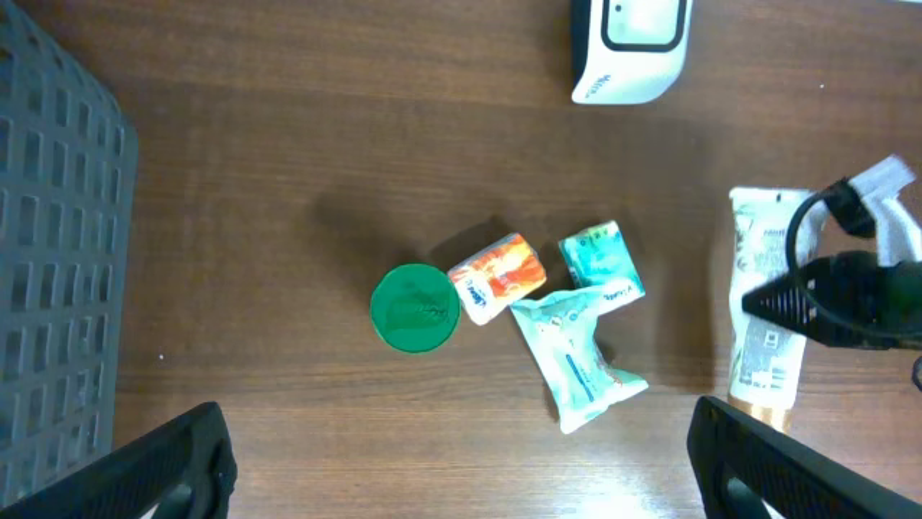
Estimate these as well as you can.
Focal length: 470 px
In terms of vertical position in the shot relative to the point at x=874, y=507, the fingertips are further up.
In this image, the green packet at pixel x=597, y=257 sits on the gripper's right.
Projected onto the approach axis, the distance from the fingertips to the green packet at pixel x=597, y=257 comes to 12.0 inches.
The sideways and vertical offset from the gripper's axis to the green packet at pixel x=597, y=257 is 4.7 inches right and 4.3 inches down.
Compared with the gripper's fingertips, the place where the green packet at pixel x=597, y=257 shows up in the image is higher.
